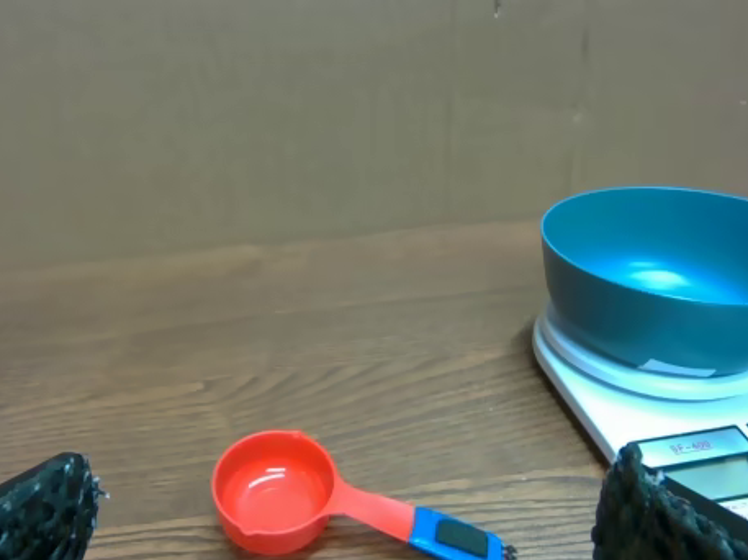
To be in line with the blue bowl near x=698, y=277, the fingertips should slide 25 cm to the right.
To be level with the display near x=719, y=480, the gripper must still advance 13 cm.
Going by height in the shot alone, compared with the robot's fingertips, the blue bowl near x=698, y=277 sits higher.
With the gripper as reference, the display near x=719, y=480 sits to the right.
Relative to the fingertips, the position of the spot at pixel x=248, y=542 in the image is lower.
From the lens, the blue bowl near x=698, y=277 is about 38 cm away.
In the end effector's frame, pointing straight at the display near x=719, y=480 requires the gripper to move down.
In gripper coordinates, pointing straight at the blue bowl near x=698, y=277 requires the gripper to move down.
